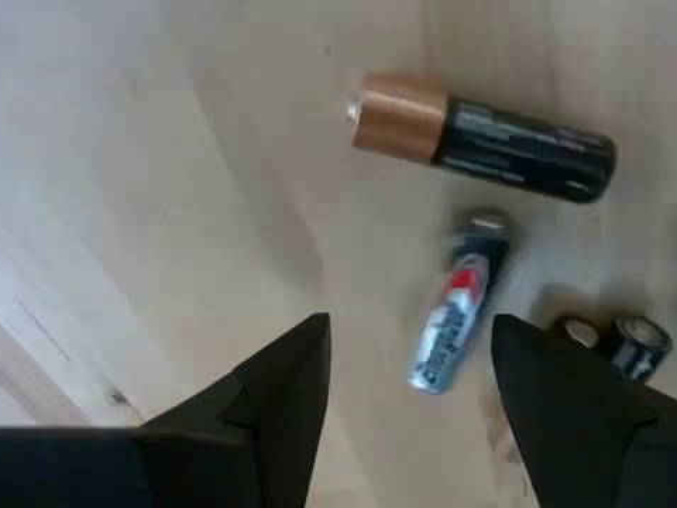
Depth to the larger copper-topped battery at pixel 484,138, please. Tell me briefly.
Answer:
8.2 cm, roughly.
How far is it from the fingertips to the small silver-and-red battery at pixel 457,323? Tell me briefly.
Answer:
1.0 cm.
According to the camera on the gripper, do we move up or down to point at the larger copper-topped battery at pixel 484,138? Answer in a sentence.
Answer:
That's a move up.
